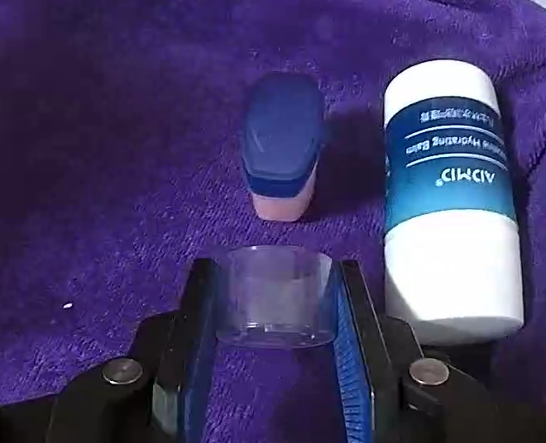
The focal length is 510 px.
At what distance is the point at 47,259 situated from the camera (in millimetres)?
152

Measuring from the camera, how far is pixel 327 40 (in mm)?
159

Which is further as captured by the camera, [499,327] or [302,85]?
[302,85]

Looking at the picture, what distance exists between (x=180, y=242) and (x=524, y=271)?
0.099 meters

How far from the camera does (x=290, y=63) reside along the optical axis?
16.8cm

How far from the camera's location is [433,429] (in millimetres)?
74

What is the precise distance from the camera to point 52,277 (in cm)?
15.0

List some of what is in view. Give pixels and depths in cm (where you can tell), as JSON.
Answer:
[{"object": "white bottle", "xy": [452, 195], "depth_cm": 11.8}, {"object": "clear cap", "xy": [276, 299]}]

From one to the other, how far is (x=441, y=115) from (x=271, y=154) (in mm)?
46

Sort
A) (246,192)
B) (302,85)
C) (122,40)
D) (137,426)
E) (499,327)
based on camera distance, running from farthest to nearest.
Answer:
(122,40) > (246,192) > (302,85) > (499,327) > (137,426)

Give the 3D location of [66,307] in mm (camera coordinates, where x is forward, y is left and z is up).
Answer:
(146, 63, -28)

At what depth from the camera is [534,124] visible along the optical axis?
0.136m

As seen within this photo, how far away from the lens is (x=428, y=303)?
0.111 meters

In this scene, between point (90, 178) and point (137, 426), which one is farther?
point (90, 178)

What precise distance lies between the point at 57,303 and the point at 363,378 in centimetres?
10.2

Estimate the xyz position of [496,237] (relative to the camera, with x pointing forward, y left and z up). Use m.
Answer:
(0.113, -0.053, -0.005)

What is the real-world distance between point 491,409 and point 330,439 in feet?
0.214

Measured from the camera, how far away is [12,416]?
0.239 ft
